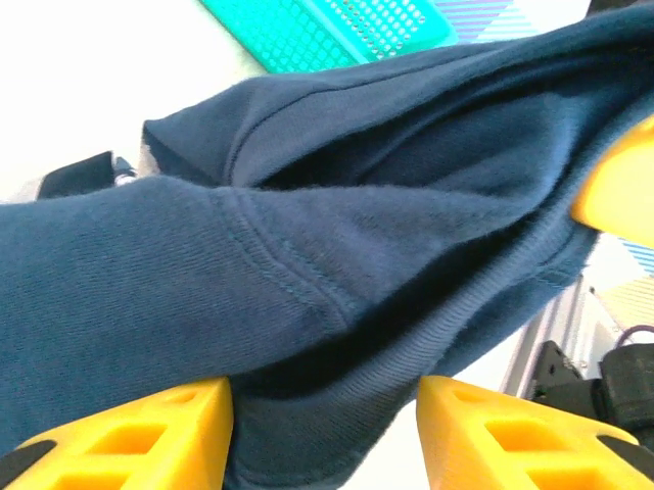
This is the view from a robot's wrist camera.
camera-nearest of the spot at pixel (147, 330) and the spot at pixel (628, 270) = The spot at pixel (147, 330)
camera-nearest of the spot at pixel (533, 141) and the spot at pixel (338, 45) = The spot at pixel (533, 141)
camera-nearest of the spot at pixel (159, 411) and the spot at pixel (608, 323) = The spot at pixel (159, 411)
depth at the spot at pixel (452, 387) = 3 inches
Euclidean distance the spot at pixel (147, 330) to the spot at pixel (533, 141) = 3 inches
